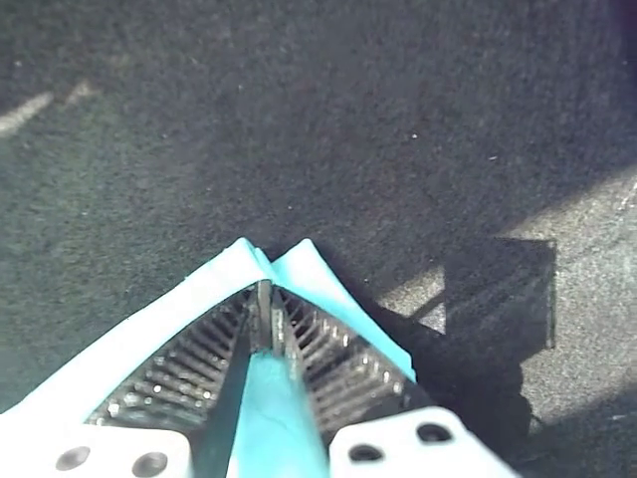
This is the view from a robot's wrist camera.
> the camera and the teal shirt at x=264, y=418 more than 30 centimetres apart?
no
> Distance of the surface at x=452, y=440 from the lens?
Roughly 7.6 centimetres.
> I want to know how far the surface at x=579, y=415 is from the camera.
It's about 14.1 centimetres away.
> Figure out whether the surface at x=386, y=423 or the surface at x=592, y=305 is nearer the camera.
The surface at x=386, y=423 is closer.
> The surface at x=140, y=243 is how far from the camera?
About 13.1 centimetres.
